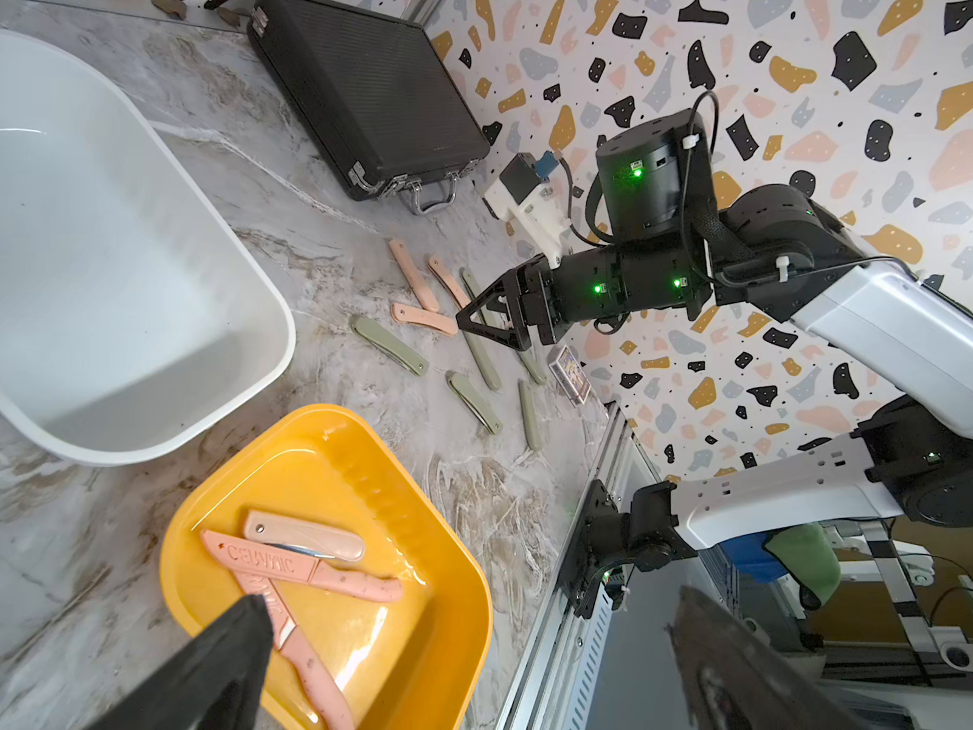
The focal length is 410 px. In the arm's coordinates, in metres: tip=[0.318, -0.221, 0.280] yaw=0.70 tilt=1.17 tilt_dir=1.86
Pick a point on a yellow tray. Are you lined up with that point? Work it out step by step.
Yellow tray: pixel (403, 652)
Going straight down, the gripper lands at: (191, 631)
Offset right in the image: about 0.162 m
Offset up in the image: about -0.012 m
Image right, in the arm's axes = (cos(yaw), sin(yaw)) = (cos(0.70), sin(0.70)) = (0.765, 0.644)
Image up, in the arm's axes = (-sin(yaw), cos(yaw)) = (-0.644, 0.765)
Move = offset right * image right + offset up * image up = 0.162 * (0.765, 0.644) + (-0.012) * (-0.644, 0.765) = (0.132, 0.095) m
Target = tip + move = (0.318, -0.221) + (0.132, 0.095) = (0.450, -0.126) m
Distance to move = sqrt(0.132^2 + 0.095^2) = 0.163 m
Lined up (within 0.02 m)? 0.163 >= 0.02, so no
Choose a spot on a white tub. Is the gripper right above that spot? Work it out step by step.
White tub: pixel (79, 282)
Going straight down, the gripper lands at: (191, 631)
Offset right in the image: about -0.128 m
Offset up in the image: about 0.191 m
Image right, in the arm's axes = (cos(yaw), sin(yaw)) = (cos(0.70), sin(0.70)) = (0.765, 0.644)
Image up, in the arm's axes = (-sin(yaw), cos(yaw)) = (-0.644, 0.765)
Move = offset right * image right + offset up * image up = -0.128 * (0.765, 0.644) + 0.191 * (-0.644, 0.765) = (-0.221, 0.064) m
Target = tip + move = (0.318, -0.221) + (-0.221, 0.064) = (0.097, -0.157) m
Distance to move = sqrt((-0.221)^2 + 0.064^2) = 0.230 m
Lined up (within 0.02 m)? 0.230 >= 0.02, so no
